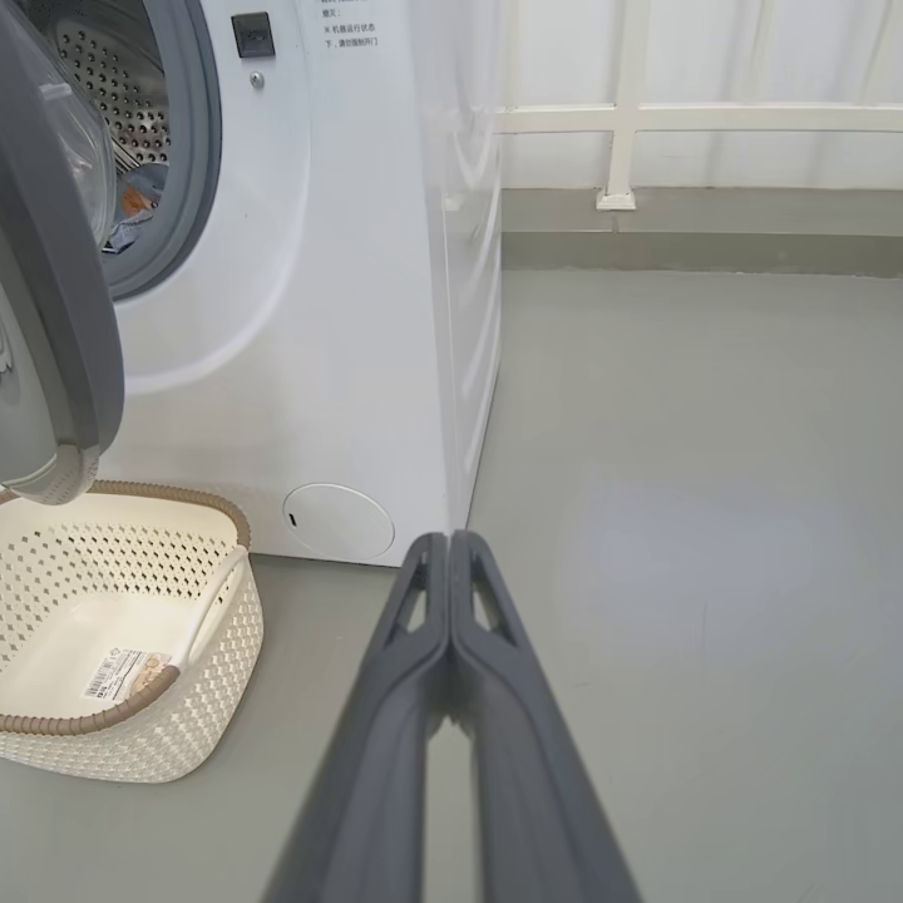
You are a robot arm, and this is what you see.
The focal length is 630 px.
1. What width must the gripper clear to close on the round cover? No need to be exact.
0.10 m
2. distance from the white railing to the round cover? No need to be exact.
1.05 m
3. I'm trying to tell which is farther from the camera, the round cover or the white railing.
the white railing
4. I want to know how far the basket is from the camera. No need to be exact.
0.37 m
